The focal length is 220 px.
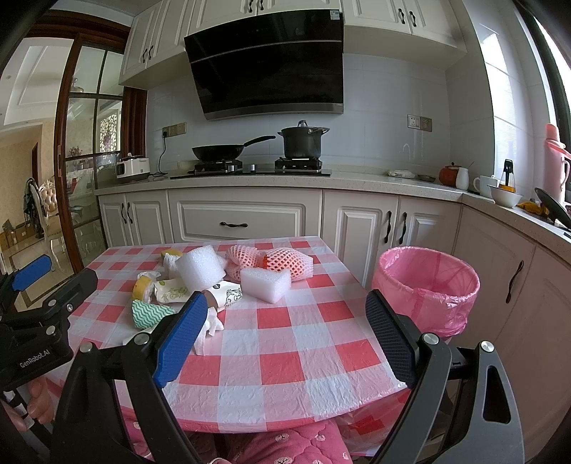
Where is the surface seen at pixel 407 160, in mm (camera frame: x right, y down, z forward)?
(754, -477, 1180)

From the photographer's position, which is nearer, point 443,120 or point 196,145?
point 443,120

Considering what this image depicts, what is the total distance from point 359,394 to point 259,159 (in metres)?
1.40

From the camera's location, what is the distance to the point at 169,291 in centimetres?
38.0

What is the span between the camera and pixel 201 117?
1.36 metres

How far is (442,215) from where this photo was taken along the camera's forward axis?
72.4cm

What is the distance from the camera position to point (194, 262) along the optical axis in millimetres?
346

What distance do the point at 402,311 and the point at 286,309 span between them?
211 mm

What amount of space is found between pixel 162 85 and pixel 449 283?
2.20m

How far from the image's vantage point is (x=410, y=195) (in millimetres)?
718

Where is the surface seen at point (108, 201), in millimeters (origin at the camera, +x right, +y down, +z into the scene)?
(-1203, -228, 1099)

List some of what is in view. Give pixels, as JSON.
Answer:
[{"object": "pink plastic bag", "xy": [427, 289]}]

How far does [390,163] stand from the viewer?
3.982 ft

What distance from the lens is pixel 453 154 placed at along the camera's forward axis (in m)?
1.03

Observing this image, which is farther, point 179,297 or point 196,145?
point 196,145

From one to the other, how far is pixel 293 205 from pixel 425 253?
52.6 cm

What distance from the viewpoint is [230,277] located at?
0.50m

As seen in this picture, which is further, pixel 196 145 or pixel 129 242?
pixel 196 145
